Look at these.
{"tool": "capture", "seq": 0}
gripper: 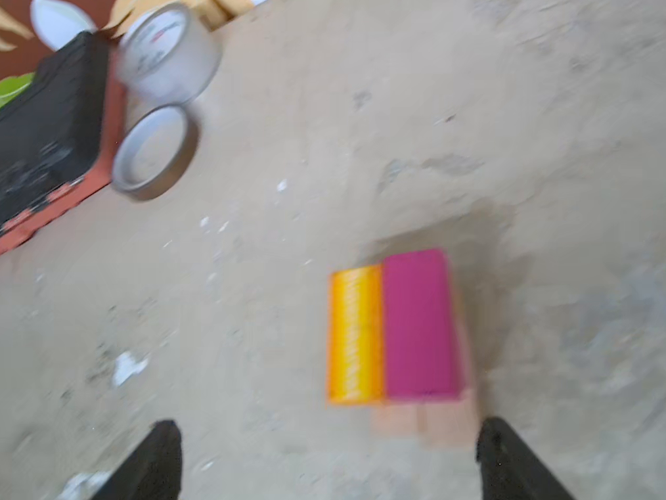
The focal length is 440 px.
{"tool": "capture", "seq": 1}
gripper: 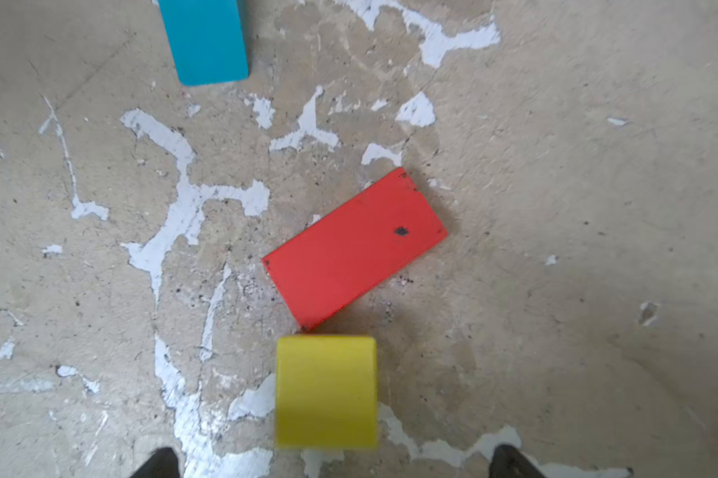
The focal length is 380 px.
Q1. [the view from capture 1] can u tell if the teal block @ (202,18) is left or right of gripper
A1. left

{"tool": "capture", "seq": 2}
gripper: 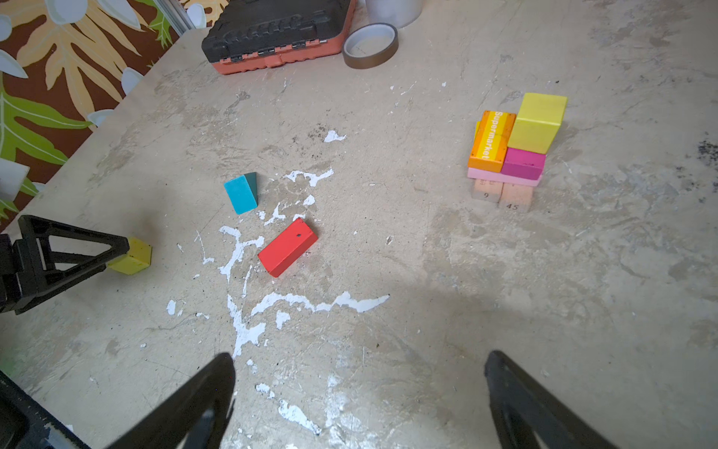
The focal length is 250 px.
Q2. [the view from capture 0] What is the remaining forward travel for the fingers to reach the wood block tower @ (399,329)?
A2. 3.4 inches

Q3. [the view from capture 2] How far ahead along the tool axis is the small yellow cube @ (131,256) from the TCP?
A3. 7.7 inches

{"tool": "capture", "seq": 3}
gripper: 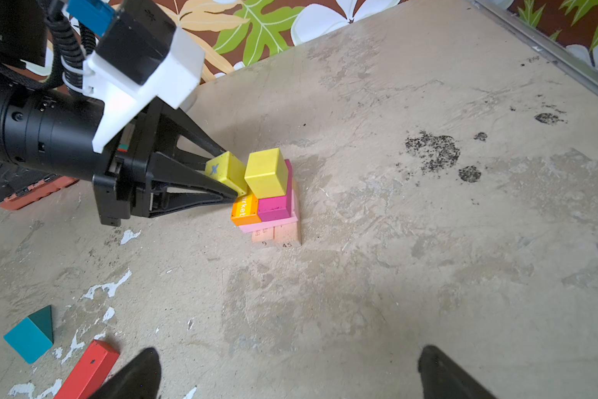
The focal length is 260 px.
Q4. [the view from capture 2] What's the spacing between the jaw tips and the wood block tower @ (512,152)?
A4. 8.3 inches

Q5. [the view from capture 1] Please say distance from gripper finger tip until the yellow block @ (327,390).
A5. 0.9 inches

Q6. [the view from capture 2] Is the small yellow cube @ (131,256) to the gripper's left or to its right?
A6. left

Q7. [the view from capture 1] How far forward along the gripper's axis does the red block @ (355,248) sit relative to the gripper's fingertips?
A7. 2.3 inches

